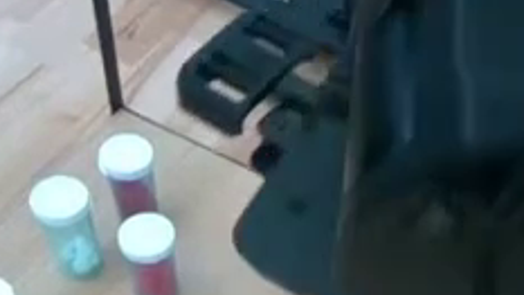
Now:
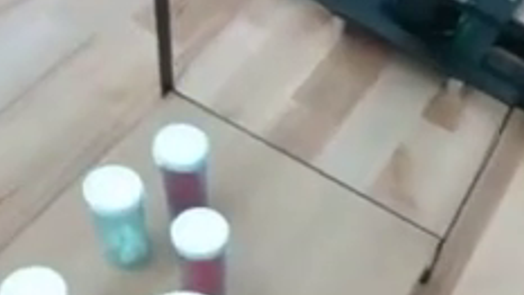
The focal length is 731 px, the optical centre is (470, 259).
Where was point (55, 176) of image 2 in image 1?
[10, 199]
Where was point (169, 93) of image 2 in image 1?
[120, 111]
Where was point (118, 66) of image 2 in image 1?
[70, 91]
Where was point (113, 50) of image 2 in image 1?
[65, 74]
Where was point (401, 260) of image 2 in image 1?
hidden
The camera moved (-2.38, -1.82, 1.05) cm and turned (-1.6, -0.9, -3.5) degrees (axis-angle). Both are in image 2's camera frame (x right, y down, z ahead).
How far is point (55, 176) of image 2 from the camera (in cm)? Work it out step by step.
Same point in image 1: (10, 199)
Lens distortion: too large to triangulate
Depth by eye ≈ 46.0 cm
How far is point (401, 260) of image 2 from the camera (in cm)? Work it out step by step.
Same point in image 1: hidden, so can't triangulate
Depth by eye ≈ 44.6 cm
